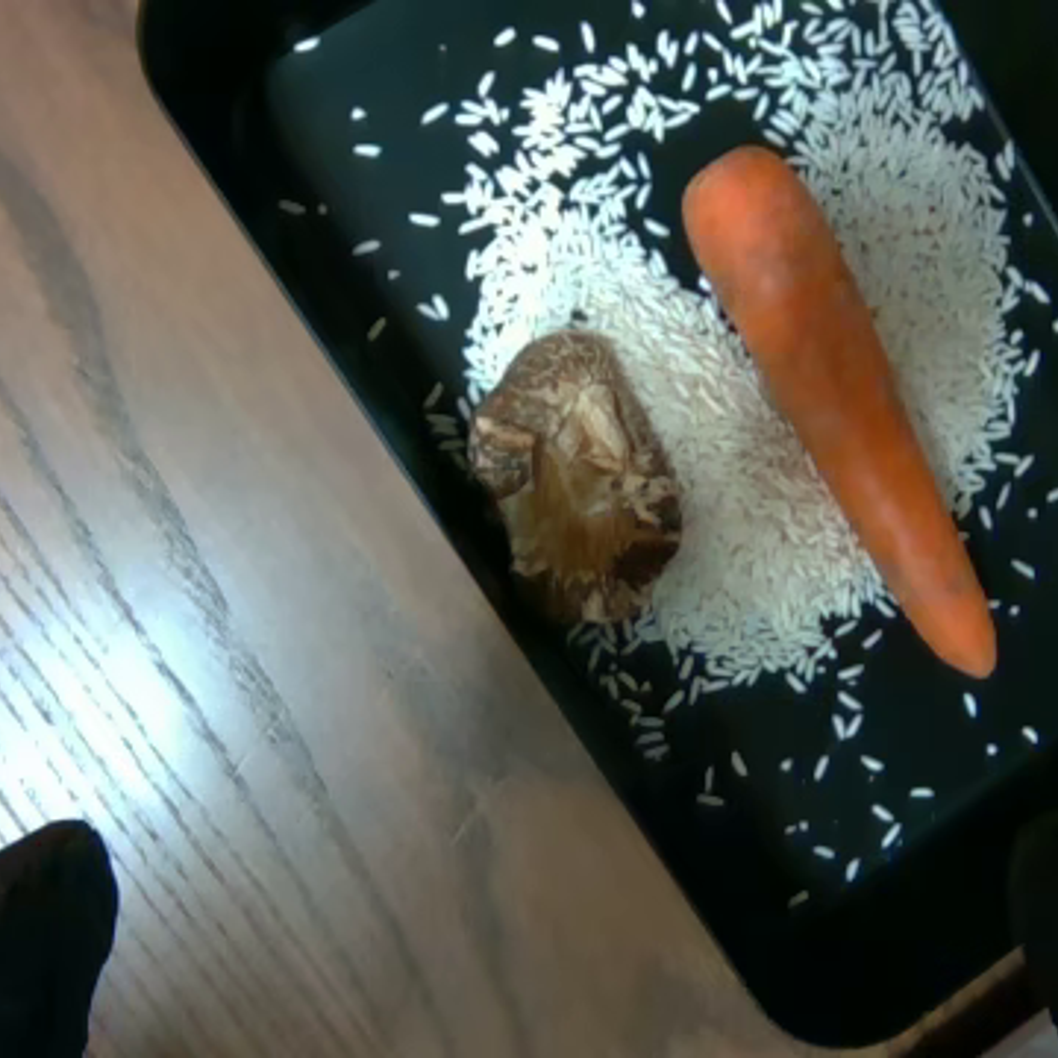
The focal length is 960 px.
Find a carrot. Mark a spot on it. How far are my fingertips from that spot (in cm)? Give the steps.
Where the fingertips would meet: pixel (556, 868), depth ~ 9.5 cm
Carrot: pixel (765, 245), depth ~ 20.8 cm
Forward = object depth - fingertip depth = 20.8 - 9.5 = 11.3 cm
Right of the fingertips ~ 4.4 cm
Down from the fingertips ~ -9.6 cm
Distance = sqrt(forward**2 + right**2 + down**2) = sqrt(11.3**2 + 4.4**2 + (-9.6)**2) = 15.5 cm
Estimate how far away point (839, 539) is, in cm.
24.0
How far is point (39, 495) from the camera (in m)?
0.219
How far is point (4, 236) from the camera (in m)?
0.215
